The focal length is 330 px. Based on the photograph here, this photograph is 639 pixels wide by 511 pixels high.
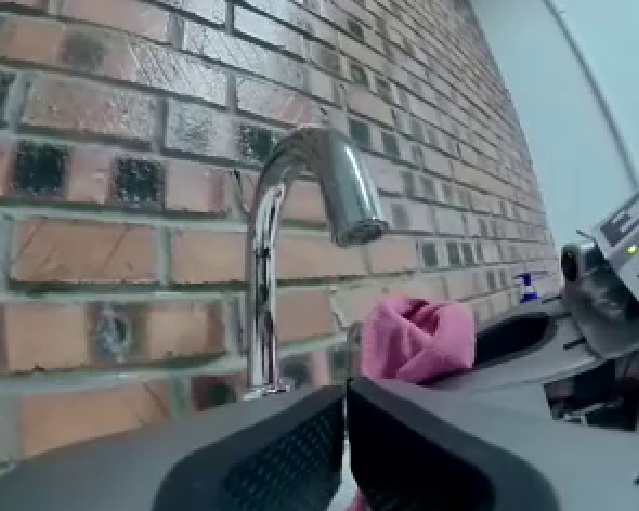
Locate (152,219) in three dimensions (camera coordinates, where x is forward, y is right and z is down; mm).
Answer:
(260, -141, -29)

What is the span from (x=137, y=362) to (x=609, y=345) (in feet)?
0.966

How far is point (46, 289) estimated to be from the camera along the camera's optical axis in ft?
0.656

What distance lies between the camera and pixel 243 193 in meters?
0.321

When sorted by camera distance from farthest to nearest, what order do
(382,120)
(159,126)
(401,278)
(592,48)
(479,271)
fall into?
(592,48)
(479,271)
(382,120)
(401,278)
(159,126)

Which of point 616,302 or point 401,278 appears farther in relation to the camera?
point 401,278

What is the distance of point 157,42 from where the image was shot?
0.277 meters

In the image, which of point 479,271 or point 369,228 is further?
point 479,271

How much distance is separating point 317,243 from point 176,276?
162 millimetres

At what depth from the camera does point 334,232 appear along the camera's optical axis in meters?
0.124

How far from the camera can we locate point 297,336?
13.09 inches

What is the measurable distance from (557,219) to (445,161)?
35.47 inches

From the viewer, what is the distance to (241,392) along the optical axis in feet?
0.929

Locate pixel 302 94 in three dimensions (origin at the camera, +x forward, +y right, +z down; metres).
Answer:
(0.399, -0.025, -0.213)

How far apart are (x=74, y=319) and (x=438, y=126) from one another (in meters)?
0.703

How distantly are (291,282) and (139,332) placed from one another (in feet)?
0.505

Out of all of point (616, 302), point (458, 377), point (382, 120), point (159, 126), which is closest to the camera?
point (616, 302)

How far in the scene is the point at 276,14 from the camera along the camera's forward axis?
39.4 centimetres

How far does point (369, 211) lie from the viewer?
119mm

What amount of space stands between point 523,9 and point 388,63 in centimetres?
132.2

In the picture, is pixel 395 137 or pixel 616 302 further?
pixel 395 137

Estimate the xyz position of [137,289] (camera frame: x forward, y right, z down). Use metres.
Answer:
(0.243, -0.144, 0.028)

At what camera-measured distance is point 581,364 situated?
113 mm
